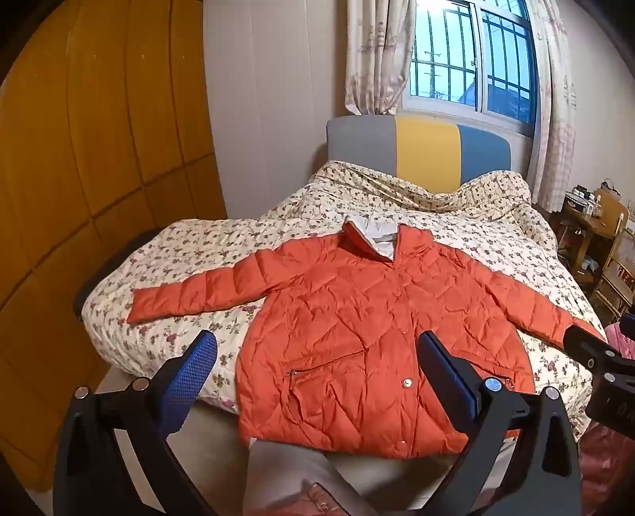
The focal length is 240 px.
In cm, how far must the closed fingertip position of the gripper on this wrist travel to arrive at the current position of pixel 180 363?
7.4

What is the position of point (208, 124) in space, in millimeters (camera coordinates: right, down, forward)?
(-838, -1086, 1520)

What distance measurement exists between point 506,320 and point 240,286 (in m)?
0.568

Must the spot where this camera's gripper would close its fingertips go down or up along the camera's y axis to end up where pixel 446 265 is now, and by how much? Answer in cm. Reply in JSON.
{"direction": "up", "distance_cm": 3.7}

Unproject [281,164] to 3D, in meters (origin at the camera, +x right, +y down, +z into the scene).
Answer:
(-0.268, -0.744, 1.673)

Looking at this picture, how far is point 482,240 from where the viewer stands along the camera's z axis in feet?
2.250

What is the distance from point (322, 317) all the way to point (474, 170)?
4.227 ft

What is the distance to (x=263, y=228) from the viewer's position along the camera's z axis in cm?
78.1

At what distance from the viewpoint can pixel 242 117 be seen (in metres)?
1.496

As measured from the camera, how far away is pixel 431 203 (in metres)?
1.162

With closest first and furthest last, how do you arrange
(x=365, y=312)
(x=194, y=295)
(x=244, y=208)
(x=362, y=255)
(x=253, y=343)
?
(x=253, y=343)
(x=365, y=312)
(x=194, y=295)
(x=362, y=255)
(x=244, y=208)

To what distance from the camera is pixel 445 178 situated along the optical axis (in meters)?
1.158

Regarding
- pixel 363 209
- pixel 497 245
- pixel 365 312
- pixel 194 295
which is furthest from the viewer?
pixel 363 209

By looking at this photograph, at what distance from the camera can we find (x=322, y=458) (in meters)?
0.304

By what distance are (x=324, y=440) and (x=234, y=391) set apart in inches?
6.63

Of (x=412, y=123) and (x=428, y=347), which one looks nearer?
(x=428, y=347)

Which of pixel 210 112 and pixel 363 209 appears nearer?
pixel 363 209

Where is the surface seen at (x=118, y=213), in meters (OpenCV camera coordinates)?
(-1.009, -0.265, 0.914)

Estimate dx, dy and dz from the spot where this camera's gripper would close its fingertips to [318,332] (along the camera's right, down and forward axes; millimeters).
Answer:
(2, 74, 267)

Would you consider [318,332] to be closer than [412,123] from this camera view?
Yes

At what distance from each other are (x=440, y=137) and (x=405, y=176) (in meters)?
0.324

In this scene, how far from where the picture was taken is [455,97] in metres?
1.270

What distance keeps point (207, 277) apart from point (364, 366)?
1.384ft

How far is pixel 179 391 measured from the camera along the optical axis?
74mm

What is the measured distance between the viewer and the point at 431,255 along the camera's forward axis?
588 mm

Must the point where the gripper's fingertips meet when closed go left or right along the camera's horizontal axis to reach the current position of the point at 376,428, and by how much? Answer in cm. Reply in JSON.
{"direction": "right", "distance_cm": 8.3}

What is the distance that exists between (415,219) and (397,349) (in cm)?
68.8
